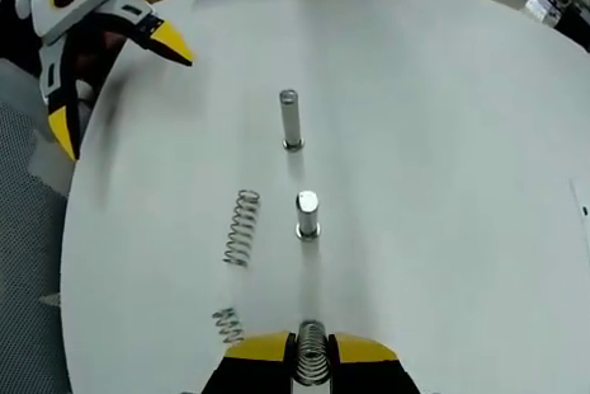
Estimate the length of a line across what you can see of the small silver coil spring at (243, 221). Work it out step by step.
True size ≈ 5.5 cm
Endpoints: (235, 265), (249, 191)
Size in the image = √((249 - 235)² + (265 - 191)²) = 75 px
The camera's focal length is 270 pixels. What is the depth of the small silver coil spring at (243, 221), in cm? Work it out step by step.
Depth = focal length × true size / size in the image = 270 × 5.5 / 75 = 19.8 cm
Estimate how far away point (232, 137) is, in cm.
21.5
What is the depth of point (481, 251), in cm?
18.2
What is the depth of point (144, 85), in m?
0.24
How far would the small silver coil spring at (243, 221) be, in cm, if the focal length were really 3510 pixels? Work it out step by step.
Depth = focal length × true size / size in the image = 3510 × 5.5 / 75 = 257.4 cm
